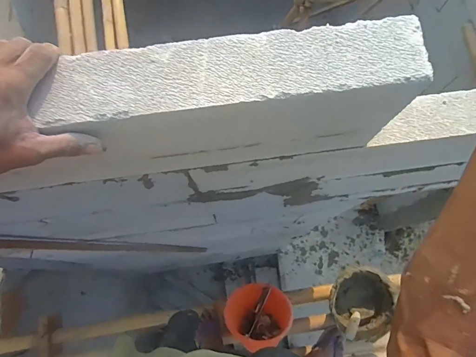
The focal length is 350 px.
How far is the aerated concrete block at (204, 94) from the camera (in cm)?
42.6
